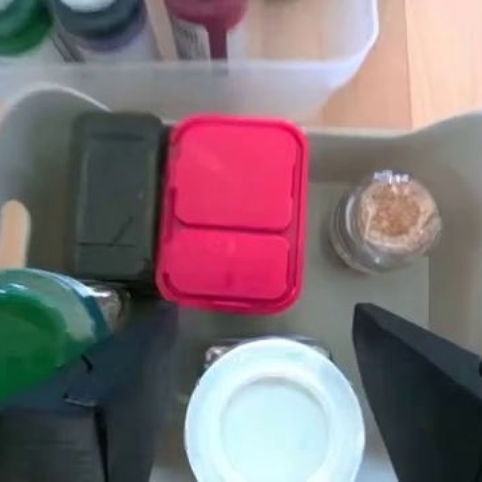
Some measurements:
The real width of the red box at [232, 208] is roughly 5 cm.
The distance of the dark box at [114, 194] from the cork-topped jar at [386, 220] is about 10 cm.
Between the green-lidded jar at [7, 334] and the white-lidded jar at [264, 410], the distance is 7 cm.
